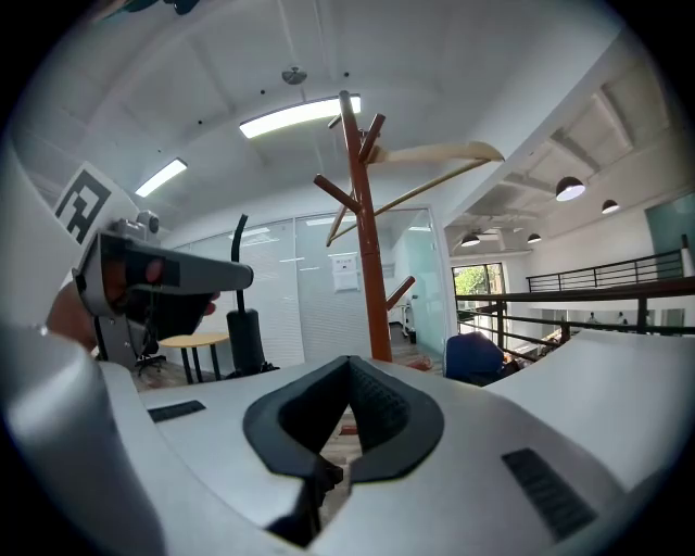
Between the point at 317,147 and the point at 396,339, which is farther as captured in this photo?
the point at 396,339

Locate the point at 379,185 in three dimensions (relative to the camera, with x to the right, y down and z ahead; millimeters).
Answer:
(452, -1410, 2283)

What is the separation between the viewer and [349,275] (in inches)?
86.12

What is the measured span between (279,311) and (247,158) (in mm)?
2599

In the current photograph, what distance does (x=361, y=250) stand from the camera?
0.27 m

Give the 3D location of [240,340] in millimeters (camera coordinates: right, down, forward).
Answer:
(-111, 64, 143)

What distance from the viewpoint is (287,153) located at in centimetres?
223.2

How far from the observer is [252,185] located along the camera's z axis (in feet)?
7.83

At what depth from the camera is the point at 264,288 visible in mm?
2217

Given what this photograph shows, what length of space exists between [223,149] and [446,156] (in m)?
3.32

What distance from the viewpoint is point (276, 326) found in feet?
7.07

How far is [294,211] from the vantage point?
2.30 m

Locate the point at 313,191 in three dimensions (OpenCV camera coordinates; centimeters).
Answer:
(-56.2, -132.4, 232.1)

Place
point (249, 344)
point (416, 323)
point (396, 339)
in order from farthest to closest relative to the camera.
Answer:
point (396, 339)
point (416, 323)
point (249, 344)

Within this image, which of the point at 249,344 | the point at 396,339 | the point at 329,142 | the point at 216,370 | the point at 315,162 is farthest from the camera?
the point at 396,339

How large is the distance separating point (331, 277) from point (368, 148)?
1.97 meters

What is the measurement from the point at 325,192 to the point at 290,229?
76.9 centimetres

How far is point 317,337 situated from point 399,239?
7.331 feet

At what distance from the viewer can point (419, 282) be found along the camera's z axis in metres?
2.75

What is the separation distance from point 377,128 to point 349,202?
149 millimetres

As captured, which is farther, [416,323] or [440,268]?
[416,323]

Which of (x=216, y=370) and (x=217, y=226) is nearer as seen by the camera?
(x=216, y=370)

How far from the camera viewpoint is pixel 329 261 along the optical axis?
2.21 metres
